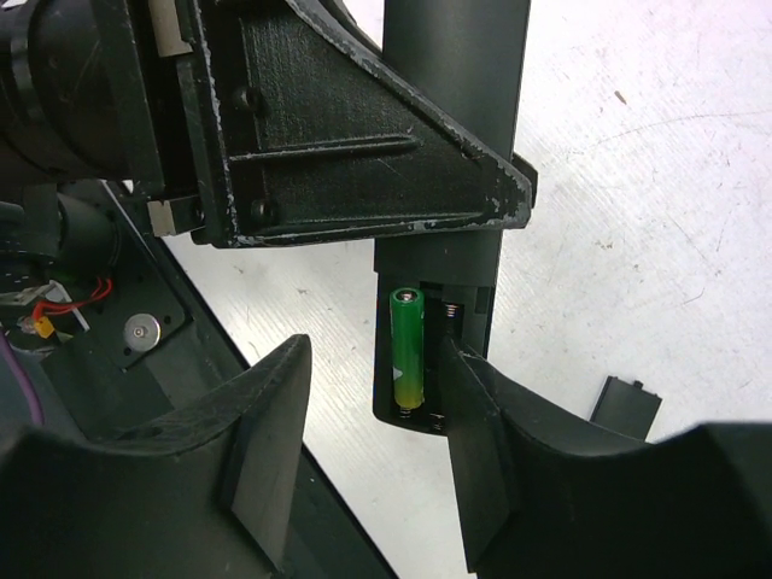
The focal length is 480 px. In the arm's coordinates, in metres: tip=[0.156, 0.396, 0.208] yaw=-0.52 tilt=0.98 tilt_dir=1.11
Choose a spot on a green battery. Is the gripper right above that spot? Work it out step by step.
Green battery: pixel (408, 348)
Spot straight below the gripper: (376, 347)
Error right in the picture ≈ 0.011 m
Error up in the picture ≈ -0.001 m
Picture right, in the arm's axes = (cos(yaw), sin(yaw)) = (cos(-0.52), sin(-0.52)) = (0.868, -0.497)
Picture up, in the arm's axes = (-sin(yaw), cos(yaw)) = (0.497, 0.868)
Move = error right × picture right + error up × picture up = 0.011 × (0.868, -0.497) + (-0.001) × (0.497, 0.868) = (0.009, -0.006) m
Goal = tip + move = (0.156, 0.396) + (0.009, -0.006) = (0.165, 0.390) m
Distance to move = √(0.009² + (-0.006)²) = 0.011 m
Lined up (within 0.02 m)? 0.011 < 0.02, so yes
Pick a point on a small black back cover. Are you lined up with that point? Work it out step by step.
Small black back cover: pixel (624, 401)
Spot straight below the gripper: (376, 347)
Error right in the picture ≈ 0.153 m
Error up in the picture ≈ -0.040 m
Picture right, in the arm's axes = (cos(yaw), sin(yaw)) = (cos(-0.52), sin(-0.52)) = (0.868, -0.497)
Picture up, in the arm's axes = (-sin(yaw), cos(yaw)) = (0.497, 0.868)
Move = error right × picture right + error up × picture up = 0.153 × (0.868, -0.497) + (-0.040) × (0.497, 0.868) = (0.113, -0.111) m
Goal = tip + move = (0.156, 0.396) + (0.113, -0.111) = (0.269, 0.285) m
Distance to move = √(0.113² + (-0.111)²) = 0.158 m
Lined up (within 0.02 m)? 0.158 ≥ 0.02, so no
